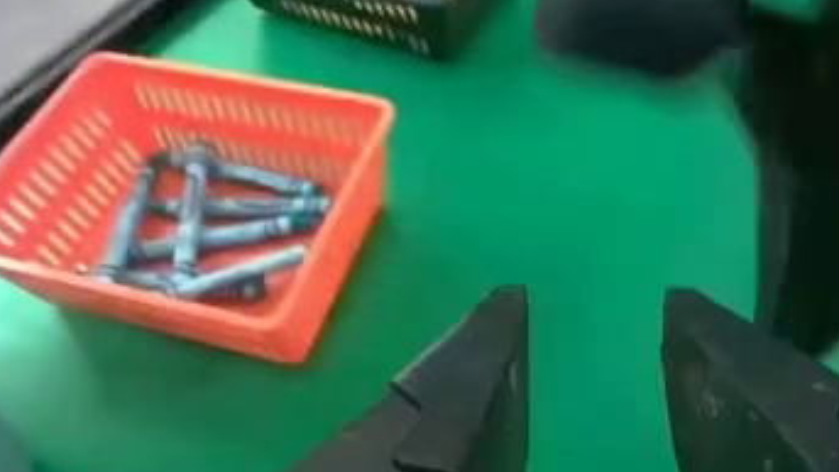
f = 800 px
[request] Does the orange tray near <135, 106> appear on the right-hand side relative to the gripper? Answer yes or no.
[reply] No
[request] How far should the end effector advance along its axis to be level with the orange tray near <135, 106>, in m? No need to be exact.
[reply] 0.27
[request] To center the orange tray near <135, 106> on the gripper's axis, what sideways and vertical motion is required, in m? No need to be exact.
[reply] 0.20 left, then 0.04 down
